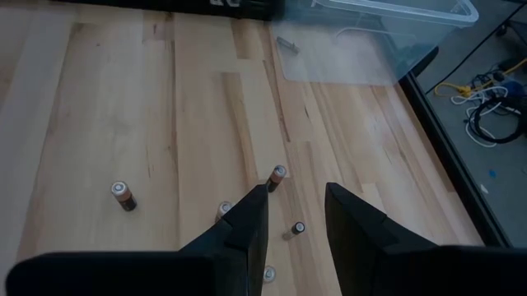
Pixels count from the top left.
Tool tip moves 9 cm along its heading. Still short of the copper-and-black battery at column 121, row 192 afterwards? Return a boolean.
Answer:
true
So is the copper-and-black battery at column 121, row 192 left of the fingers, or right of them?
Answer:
Left for the copper-and-black battery at column 121, row 192.
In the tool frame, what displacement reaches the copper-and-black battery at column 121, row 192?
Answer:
Move 13.8 cm to the left, 6.2 cm down and 11.0 cm forward.
